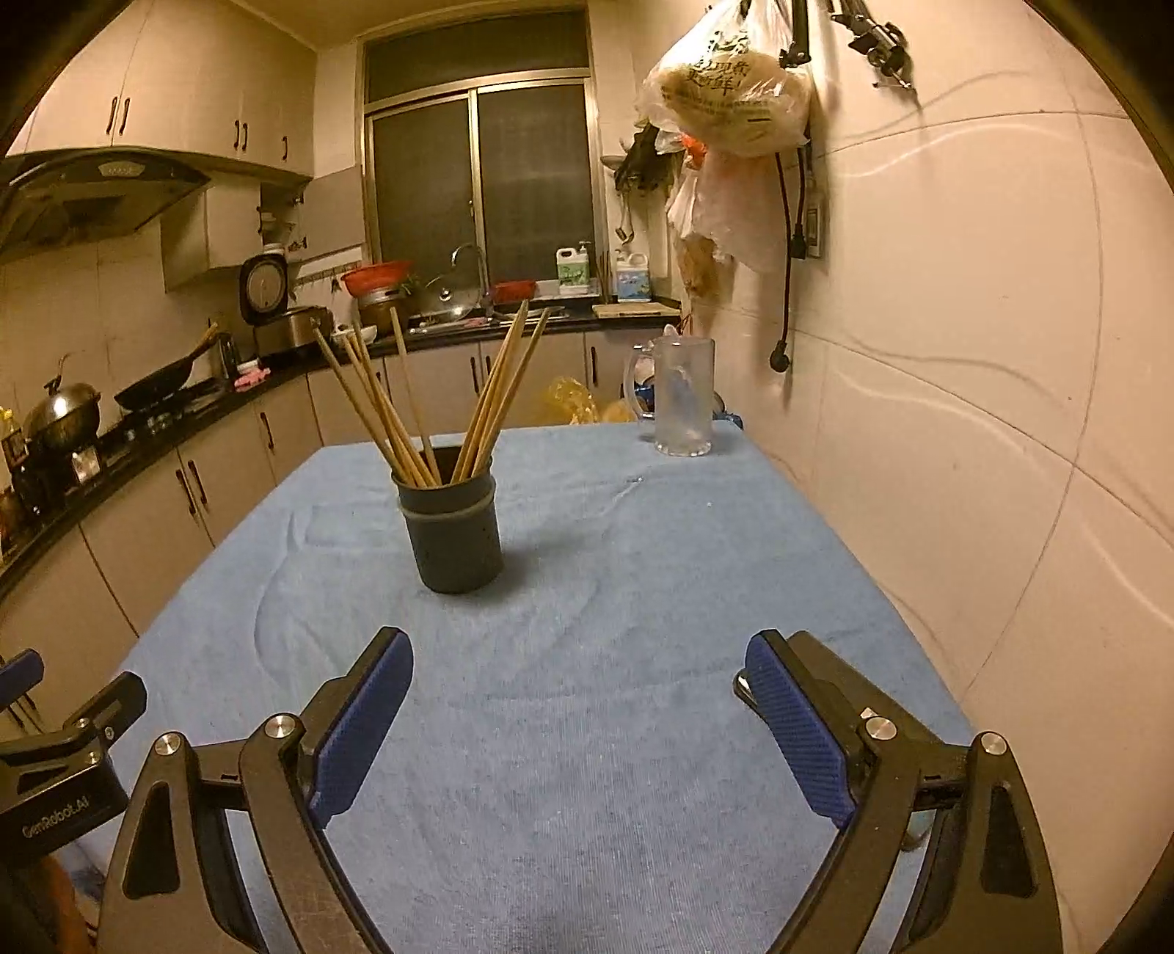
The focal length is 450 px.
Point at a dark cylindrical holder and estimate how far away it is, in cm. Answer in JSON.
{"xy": [450, 521], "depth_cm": 32.6}
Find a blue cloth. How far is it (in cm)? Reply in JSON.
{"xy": [572, 783], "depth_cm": 21.4}
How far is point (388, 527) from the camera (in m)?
0.459
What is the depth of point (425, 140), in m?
1.542
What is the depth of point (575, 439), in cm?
64.6
